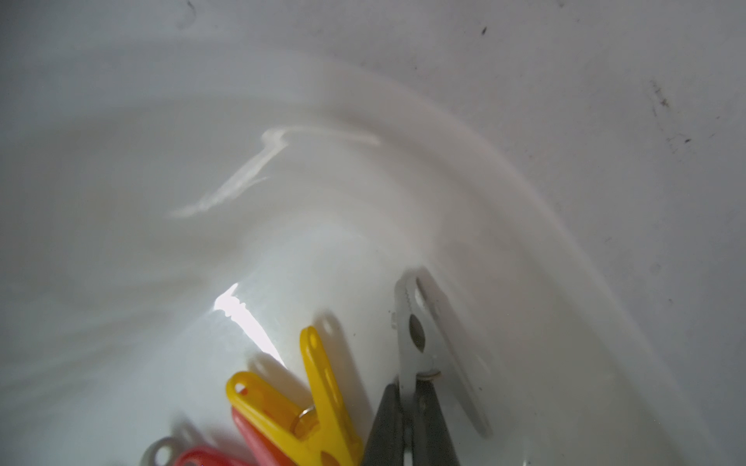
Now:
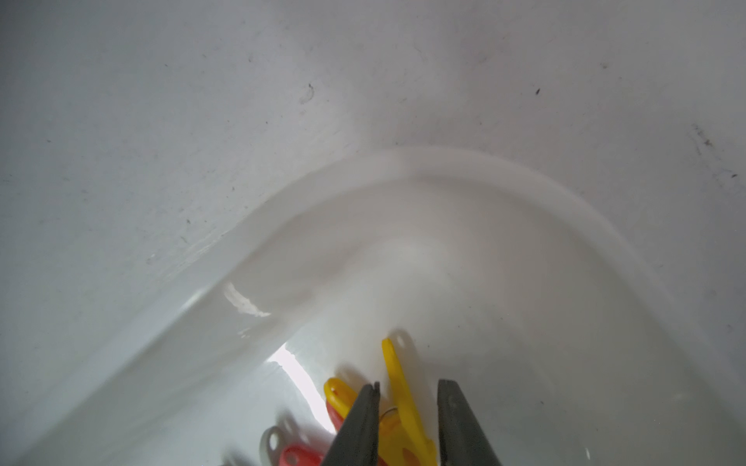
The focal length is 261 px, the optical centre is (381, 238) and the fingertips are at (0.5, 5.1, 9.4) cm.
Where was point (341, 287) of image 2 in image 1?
[246, 268]
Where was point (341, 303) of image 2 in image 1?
[247, 287]
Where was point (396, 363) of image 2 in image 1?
[317, 354]
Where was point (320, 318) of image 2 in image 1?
[219, 306]
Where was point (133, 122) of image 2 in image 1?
out of view
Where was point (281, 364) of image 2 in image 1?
[172, 363]
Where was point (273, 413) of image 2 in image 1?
[166, 421]
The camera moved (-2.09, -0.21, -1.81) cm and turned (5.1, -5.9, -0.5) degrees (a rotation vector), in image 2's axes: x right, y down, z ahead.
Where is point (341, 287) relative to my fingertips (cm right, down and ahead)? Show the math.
Match in image 1: (246, 268)
Lens distortion: small
Without the rotation = (246, 268) rotated by (-5.1, 5.9, 0.5) degrees = (277, 289)
Disparity in x = 277 - 341 = -64 px
Pixels from centre = 277 - 381 = -104 px
Depth = (focal length * move right - pixels from centre * move ahead) / disparity = (261 * (-2.09) - (-104) * (-1.81)) / (-64) = (-545.49 - 188.24) / (-64) = -733.73 / (-64) = 11.5 cm
Right of the camera: about -1.8 cm
Down from the camera: about 2.0 cm
Offset = (right, down, depth) - fingertips = (-1.8, 2.0, 11.5) - (0.5, 5.1, 9.4) = (-2.3, -3.1, 2.1) cm
Between the fingers? no
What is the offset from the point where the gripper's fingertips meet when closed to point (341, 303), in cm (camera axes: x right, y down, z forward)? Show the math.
Match in image 1: (247, 287)
Lens distortion: small
Without the rotation = (247, 287) rotated by (-5.1, 5.9, 0.5) degrees = (277, 308)
Disparity in x = 277 - 341 = -64 px
Pixels from centre = 277 - 381 = -104 px
Depth = (focal length * move right - pixels from centre * move ahead) / disparity = (261 * (-2.09) - (-104) * (-1.81)) / (-64) = (-545.49 - 188.24) / (-64) = -733.73 / (-64) = 11.5 cm
Right of the camera: about -1.8 cm
Down from the camera: about 2.7 cm
Offset = (right, down, depth) - fingertips = (-1.8, 2.7, 11.5) - (0.5, 5.1, 9.4) = (-2.3, -2.4, 2.1) cm
Between the fingers? no
